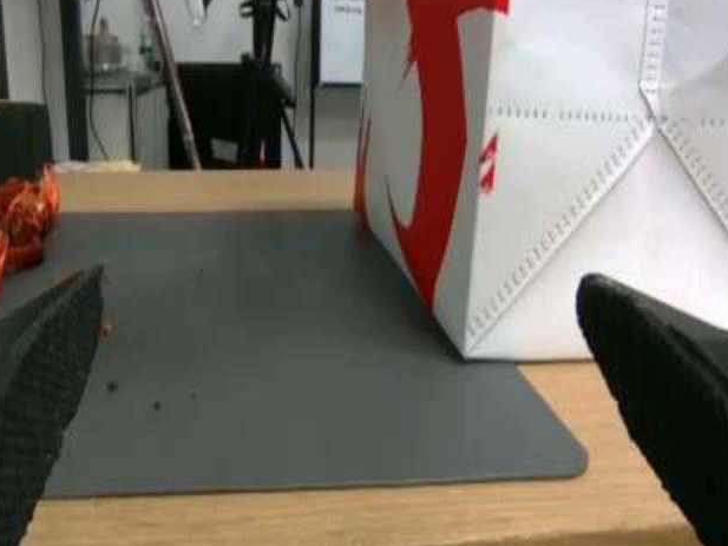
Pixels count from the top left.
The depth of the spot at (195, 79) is 108.3 inches.
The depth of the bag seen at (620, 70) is 11.7 inches.
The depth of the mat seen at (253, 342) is 12.4 inches.
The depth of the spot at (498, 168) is 11.3 inches.
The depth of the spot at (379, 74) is 16.2 inches.
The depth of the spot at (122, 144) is 71.5 inches.
